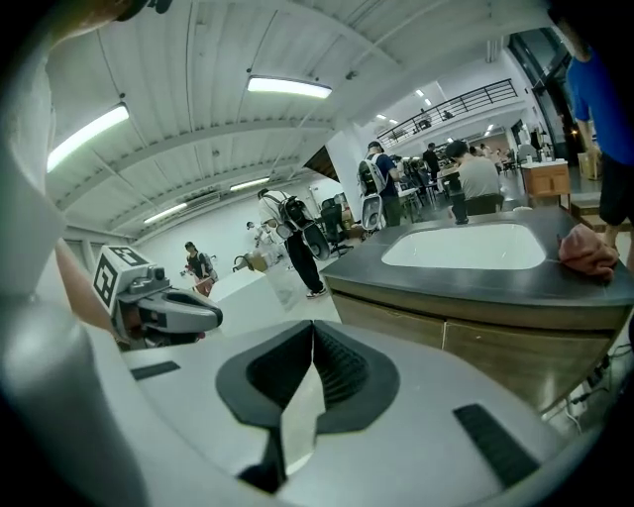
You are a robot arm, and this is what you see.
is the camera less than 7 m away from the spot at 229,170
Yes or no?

yes

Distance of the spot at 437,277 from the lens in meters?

0.28 m

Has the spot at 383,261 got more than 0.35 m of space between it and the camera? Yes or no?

yes

